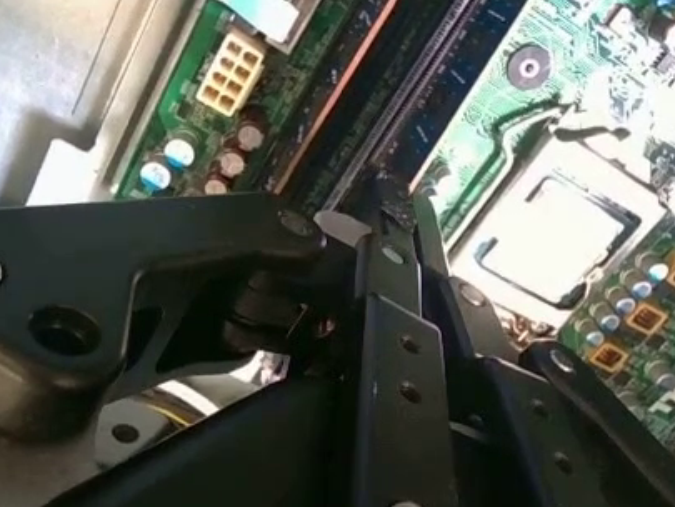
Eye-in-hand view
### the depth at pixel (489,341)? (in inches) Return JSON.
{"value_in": 4.5}

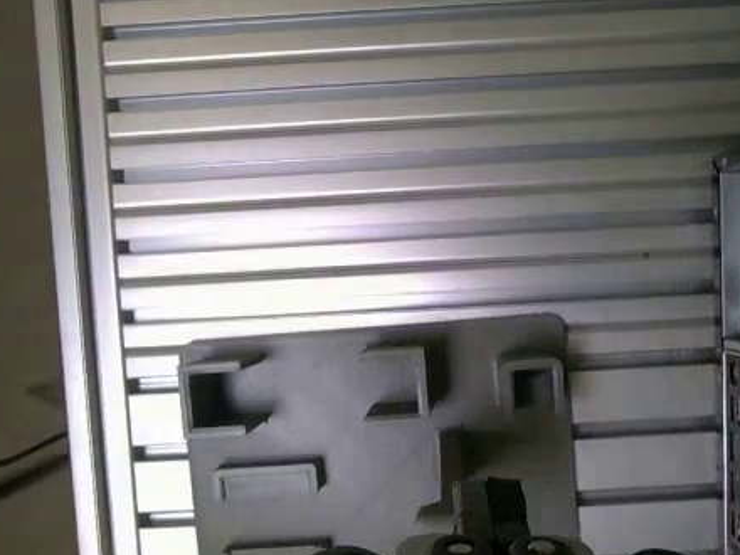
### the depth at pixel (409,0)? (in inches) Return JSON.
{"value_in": 14.8}

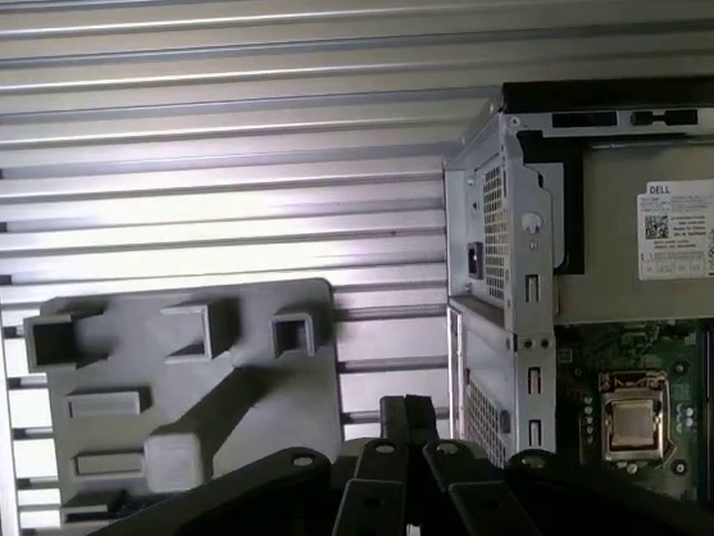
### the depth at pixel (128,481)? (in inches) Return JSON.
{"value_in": 15.0}

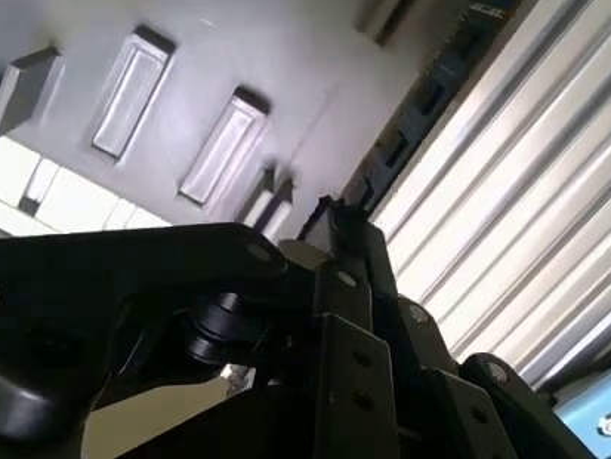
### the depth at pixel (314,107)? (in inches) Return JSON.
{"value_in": 10.5}

